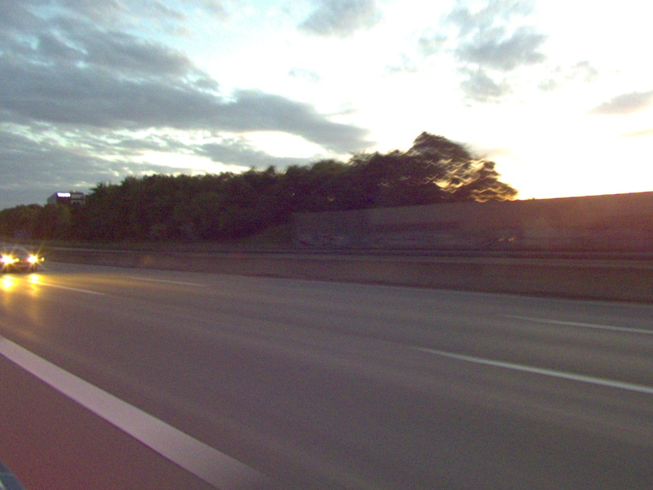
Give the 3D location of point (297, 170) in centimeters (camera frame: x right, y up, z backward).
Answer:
(-437, 1104, -6657)

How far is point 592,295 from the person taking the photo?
11.5 meters

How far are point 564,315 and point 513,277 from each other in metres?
3.92

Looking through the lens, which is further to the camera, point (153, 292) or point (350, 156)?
point (350, 156)

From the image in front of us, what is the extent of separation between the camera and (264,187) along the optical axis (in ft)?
232

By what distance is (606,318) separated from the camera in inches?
343

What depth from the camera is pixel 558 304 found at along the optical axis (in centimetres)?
1096

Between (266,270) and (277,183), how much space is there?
167ft

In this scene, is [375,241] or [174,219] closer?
[375,241]

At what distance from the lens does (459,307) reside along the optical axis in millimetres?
10450

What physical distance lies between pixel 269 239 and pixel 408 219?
25049mm

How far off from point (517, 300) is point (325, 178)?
5227 centimetres

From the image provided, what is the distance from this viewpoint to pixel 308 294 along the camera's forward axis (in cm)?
1387

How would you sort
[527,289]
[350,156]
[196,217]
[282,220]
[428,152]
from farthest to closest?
[196,217], [282,220], [350,156], [428,152], [527,289]

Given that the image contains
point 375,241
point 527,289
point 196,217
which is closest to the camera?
point 527,289

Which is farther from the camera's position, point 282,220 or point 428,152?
point 282,220

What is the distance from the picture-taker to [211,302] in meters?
12.2

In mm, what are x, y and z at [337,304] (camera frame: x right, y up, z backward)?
(277, -1483, -11338)

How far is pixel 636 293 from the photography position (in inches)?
428

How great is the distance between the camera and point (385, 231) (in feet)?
141

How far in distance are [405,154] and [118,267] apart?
3636 cm

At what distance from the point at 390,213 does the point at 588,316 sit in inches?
1328

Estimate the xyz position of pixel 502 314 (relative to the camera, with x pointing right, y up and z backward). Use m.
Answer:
(3.71, -1.43, -9.27)
